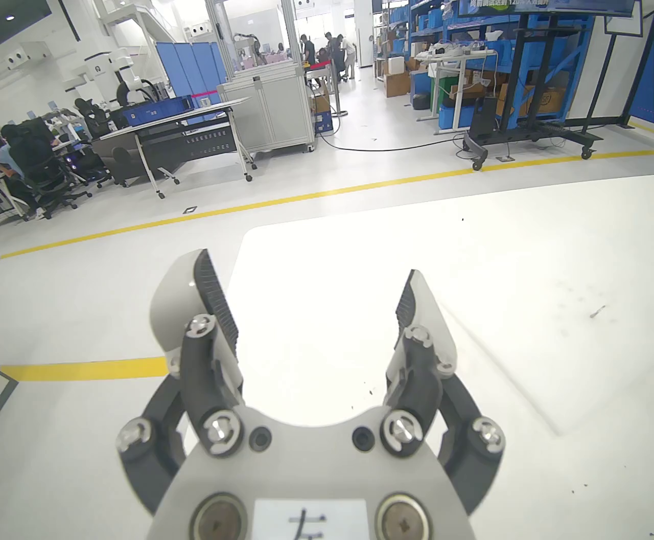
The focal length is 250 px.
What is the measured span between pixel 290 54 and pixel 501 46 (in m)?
2.004

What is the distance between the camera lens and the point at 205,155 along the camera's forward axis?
254.8 centimetres

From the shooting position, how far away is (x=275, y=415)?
0.264 meters

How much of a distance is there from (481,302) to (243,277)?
36.0 cm

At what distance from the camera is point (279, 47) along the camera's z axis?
2.433 metres

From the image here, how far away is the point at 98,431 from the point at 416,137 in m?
3.469

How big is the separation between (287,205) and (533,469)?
2053mm

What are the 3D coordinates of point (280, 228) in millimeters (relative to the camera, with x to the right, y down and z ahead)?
(-76, -86, 502)

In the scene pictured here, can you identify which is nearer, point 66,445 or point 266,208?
point 66,445

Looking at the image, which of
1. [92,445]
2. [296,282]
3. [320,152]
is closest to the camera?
[296,282]

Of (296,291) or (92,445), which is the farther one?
(92,445)

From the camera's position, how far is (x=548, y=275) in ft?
1.059

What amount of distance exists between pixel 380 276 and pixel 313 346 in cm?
14.7

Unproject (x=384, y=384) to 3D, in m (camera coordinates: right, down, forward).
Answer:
(0.074, 0.126, 0.266)

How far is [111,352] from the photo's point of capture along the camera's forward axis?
4.157ft

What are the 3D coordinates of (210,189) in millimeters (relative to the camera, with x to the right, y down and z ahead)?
(-1147, -873, 2593)

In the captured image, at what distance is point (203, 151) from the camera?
2529 mm

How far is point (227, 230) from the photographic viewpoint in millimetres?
1944

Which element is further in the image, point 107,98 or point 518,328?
point 107,98

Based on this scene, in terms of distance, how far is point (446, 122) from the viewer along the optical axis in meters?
2.669

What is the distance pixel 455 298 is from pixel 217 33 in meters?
3.216

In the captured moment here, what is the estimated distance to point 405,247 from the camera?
0.408m

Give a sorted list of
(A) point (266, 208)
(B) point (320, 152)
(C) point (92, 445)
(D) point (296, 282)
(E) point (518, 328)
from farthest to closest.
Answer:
(B) point (320, 152), (A) point (266, 208), (C) point (92, 445), (D) point (296, 282), (E) point (518, 328)
